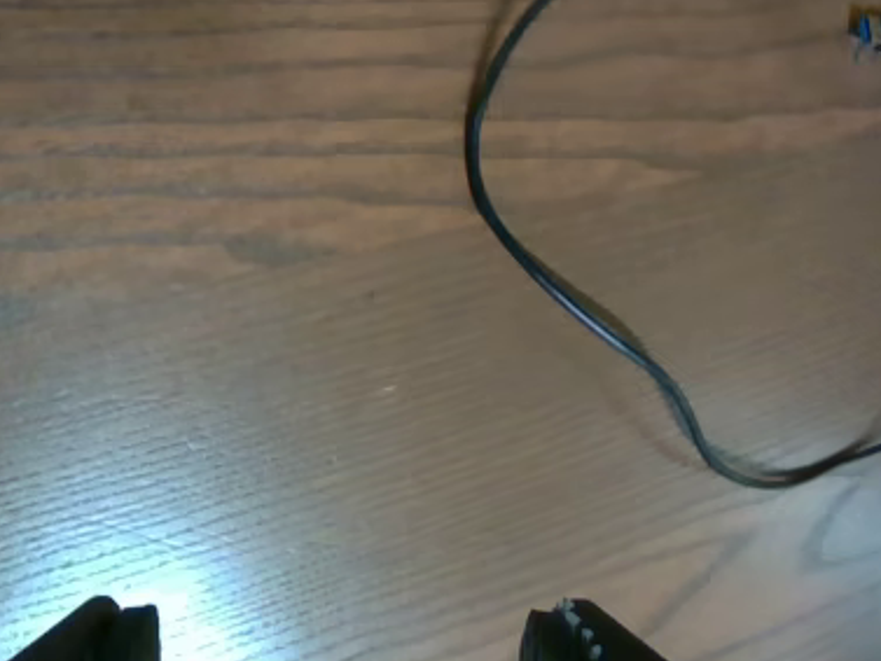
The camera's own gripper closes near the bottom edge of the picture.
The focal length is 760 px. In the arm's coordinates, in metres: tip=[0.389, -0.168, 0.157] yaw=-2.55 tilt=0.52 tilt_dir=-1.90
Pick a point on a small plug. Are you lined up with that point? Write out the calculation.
Small plug: pixel (879, 26)
Where the gripper would land: (124, 406)
Error right in the image ≈ 0.344 m
Error up in the image ≈ 0.158 m
Image right, in the arm's axes = (cos(yaw), sin(yaw)) = (cos(-2.55), sin(-2.55)) = (-0.830, -0.558)
Image up, in the arm's axes = (-sin(yaw), cos(yaw)) = (0.558, -0.830)
Move = error right * image right + error up * image up = 0.344 * (-0.830, -0.558) + 0.158 * (0.558, -0.830) = (-0.197, -0.323) m
Target = tip + move = (0.389, -0.168) + (-0.197, -0.323) = (0.192, -0.491) m
Length of the move = sqrt((-0.197)^2 + (-0.323)^2) = 0.378 m
Lined up (within 0.02 m)? 0.378 >= 0.02, so no
